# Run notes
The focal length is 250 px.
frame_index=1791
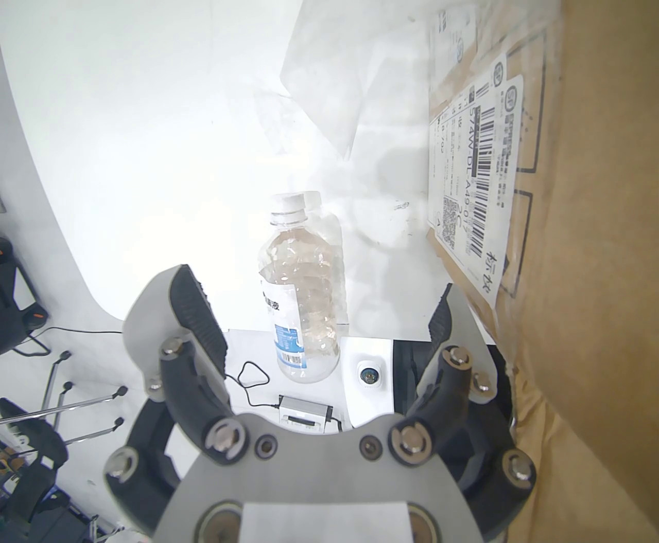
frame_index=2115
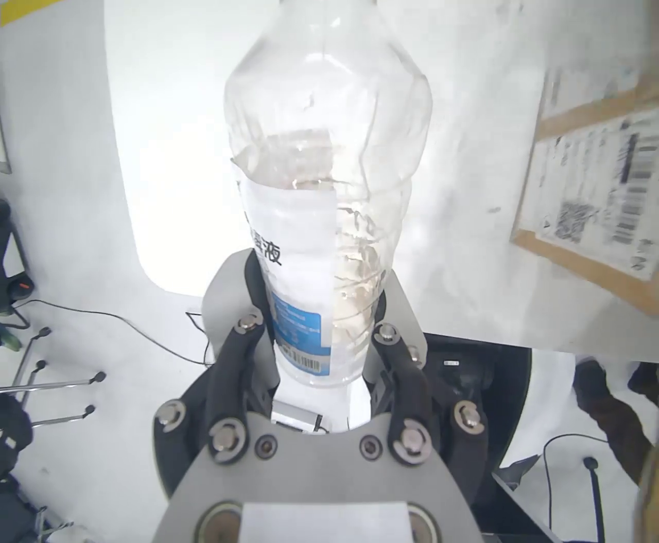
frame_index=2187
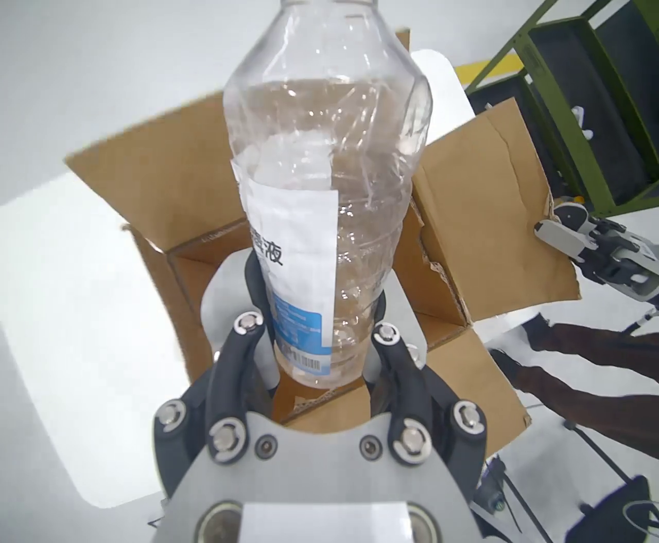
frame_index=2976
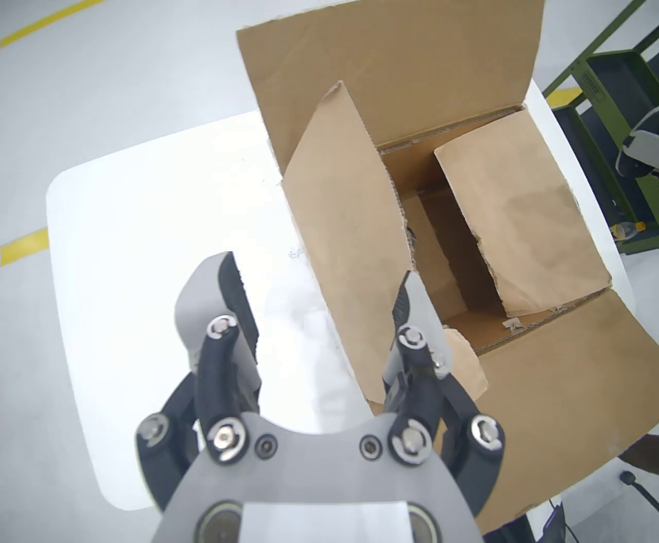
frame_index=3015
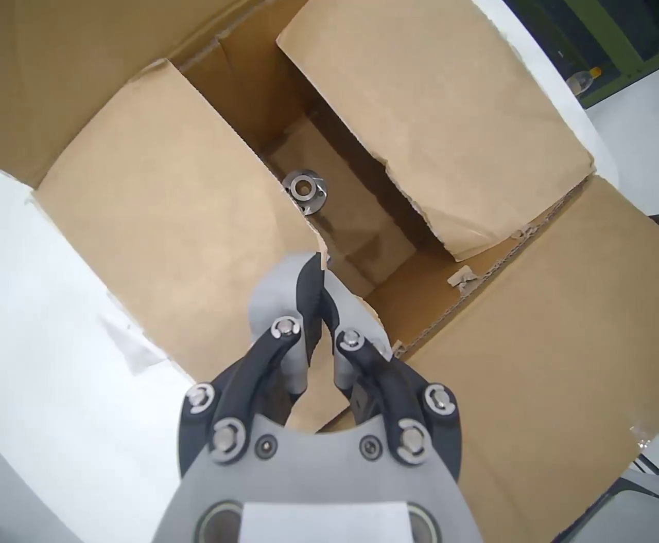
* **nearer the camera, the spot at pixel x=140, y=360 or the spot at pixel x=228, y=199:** the spot at pixel x=228, y=199
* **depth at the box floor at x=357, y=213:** 0.31 meters
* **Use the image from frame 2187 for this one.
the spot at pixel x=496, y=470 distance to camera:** 0.77 meters
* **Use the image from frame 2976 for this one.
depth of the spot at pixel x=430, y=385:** 0.08 meters
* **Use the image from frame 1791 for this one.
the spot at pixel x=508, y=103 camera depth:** 0.07 meters
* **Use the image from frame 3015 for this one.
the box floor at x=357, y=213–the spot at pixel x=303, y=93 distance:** 0.15 meters
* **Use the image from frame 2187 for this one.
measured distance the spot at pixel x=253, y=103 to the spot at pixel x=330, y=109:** 0.02 meters
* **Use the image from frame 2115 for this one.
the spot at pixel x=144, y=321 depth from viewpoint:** 1.20 meters
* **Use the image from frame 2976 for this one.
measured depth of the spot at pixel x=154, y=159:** 0.43 meters
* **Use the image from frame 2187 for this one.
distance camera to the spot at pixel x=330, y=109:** 0.06 meters
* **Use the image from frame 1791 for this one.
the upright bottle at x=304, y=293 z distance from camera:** 0.21 meters
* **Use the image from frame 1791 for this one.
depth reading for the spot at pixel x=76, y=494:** 2.58 meters
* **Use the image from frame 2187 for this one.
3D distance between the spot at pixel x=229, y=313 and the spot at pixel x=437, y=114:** 0.58 meters
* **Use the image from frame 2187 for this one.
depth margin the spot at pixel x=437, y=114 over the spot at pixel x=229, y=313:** 0.38 meters
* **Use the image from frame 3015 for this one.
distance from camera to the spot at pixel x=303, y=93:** 0.27 meters
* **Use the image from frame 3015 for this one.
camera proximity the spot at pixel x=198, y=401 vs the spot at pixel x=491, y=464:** the spot at pixel x=198, y=401
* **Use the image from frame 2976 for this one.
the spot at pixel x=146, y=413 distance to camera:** 0.37 meters
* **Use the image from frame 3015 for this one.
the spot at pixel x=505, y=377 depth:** 0.14 meters
